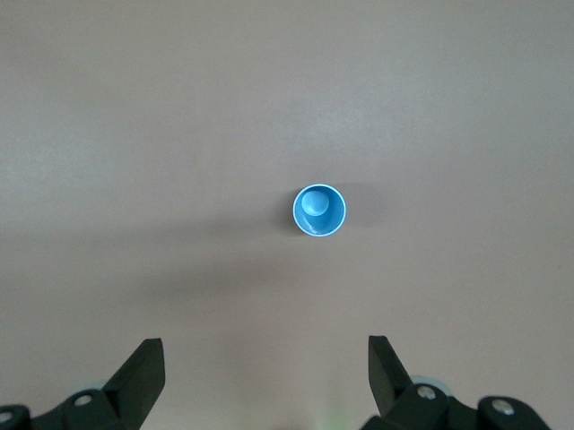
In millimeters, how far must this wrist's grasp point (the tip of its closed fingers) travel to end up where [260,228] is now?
472

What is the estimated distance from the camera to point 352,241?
63.2 cm

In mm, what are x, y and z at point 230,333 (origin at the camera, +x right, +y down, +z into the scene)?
(-112, 225, 662)

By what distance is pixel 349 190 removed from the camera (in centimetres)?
62.0

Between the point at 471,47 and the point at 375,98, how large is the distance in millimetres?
179

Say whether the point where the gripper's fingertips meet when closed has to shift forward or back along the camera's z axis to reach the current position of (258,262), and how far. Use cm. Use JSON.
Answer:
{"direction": "forward", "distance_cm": 47.8}

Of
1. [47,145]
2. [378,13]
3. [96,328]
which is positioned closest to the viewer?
[378,13]

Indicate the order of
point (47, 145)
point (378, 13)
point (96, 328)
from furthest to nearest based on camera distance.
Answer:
point (96, 328) > point (47, 145) > point (378, 13)

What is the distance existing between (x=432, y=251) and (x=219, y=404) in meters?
0.509

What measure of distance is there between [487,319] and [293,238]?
0.395 m

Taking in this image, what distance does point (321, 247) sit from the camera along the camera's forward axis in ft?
2.084

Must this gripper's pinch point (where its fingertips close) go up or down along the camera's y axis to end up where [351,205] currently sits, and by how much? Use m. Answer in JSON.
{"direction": "up", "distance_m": 0.079}

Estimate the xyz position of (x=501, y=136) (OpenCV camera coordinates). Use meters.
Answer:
(0.370, -0.139, 0.599)

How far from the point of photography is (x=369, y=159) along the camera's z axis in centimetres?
61.1

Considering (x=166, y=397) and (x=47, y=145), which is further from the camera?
(x=166, y=397)

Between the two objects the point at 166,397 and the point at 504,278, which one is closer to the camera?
the point at 504,278

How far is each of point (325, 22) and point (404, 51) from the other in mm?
143

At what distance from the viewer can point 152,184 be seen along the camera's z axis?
2.051 feet

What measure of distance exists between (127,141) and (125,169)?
50 mm

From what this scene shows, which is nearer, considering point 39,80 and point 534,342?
point 39,80

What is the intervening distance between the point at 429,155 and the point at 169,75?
0.474 m

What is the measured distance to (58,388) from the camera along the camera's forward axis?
68.5 centimetres

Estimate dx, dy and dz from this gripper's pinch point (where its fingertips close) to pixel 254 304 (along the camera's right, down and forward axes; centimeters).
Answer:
(-5.5, 10.5, 48.9)

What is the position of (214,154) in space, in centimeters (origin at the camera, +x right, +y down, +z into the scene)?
(-13.2, -11.0, 61.5)

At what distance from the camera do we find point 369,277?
2.101 feet

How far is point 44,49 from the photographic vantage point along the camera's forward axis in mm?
596

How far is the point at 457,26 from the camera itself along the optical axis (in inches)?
22.61
